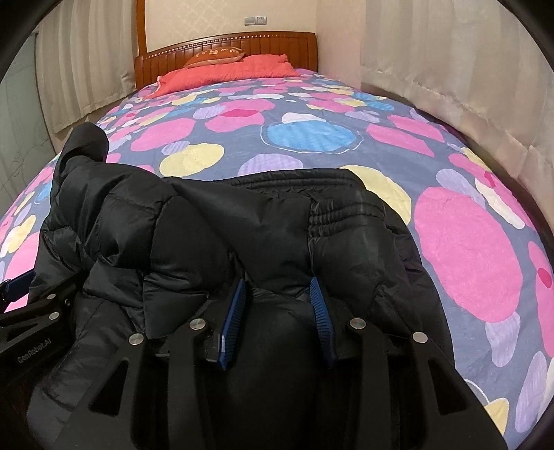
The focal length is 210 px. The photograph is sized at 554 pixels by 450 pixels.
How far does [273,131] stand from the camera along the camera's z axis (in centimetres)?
31.2

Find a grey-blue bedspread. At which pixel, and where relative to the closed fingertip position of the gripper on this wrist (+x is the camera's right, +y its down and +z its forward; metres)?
[346,114], offset (0.145, -0.292, 0.267)

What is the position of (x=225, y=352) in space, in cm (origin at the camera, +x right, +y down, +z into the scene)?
(-1.9, 4.2, 6.3)

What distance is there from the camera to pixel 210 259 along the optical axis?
0.105 metres

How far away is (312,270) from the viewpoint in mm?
114

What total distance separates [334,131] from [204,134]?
8.70 inches

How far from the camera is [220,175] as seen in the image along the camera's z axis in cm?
22.8

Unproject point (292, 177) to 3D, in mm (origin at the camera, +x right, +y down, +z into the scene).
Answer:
(9, -37, 142)

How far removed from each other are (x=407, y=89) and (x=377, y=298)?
707 mm

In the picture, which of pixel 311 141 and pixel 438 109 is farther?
pixel 438 109

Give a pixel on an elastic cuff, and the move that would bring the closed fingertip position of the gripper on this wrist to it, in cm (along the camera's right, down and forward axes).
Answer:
[346, 215], offset (3.3, -4.5, -2.4)

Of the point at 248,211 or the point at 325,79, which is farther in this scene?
the point at 325,79

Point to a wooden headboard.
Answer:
[277, 43]

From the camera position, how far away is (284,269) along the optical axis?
4.51 inches

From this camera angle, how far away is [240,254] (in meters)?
0.115

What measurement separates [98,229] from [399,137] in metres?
0.425

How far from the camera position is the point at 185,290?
95 millimetres

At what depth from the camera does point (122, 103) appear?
1.216 metres

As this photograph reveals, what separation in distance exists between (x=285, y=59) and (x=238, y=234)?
159.0 cm

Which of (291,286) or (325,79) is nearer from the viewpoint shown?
(291,286)
